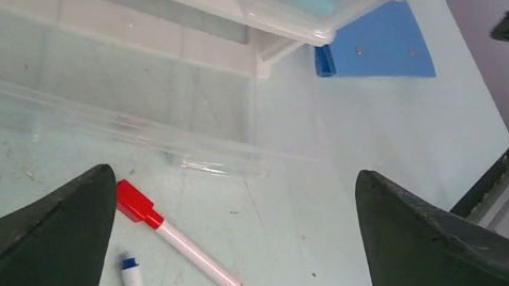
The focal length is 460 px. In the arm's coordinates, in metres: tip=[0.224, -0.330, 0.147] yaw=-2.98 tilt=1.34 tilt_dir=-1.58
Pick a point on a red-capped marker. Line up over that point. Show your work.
Red-capped marker: pixel (135, 205)
Going straight down, the gripper lands at: (94, 240)
Gap right in the image ≈ 0.018 m
Gap up in the image ≈ 0.019 m
Image right, in the arm's axes = (cos(yaw), sin(yaw)) = (cos(-2.98), sin(-2.98)) = (-0.987, -0.161)
Image up, in the arm's axes = (-sin(yaw), cos(yaw)) = (0.161, -0.987)
Move = gap right × image right + gap up × image up = 0.018 × (-0.987, -0.161) + 0.019 × (0.161, -0.987) = (-0.015, -0.022) m
Goal = tip + move = (0.224, -0.330) + (-0.015, -0.022) = (0.209, -0.352) m
Distance to move = √((-0.015)² + (-0.022)²) = 0.027 m
Lined up before the move (within 0.02 m)? 0.027 ≥ 0.02, so no
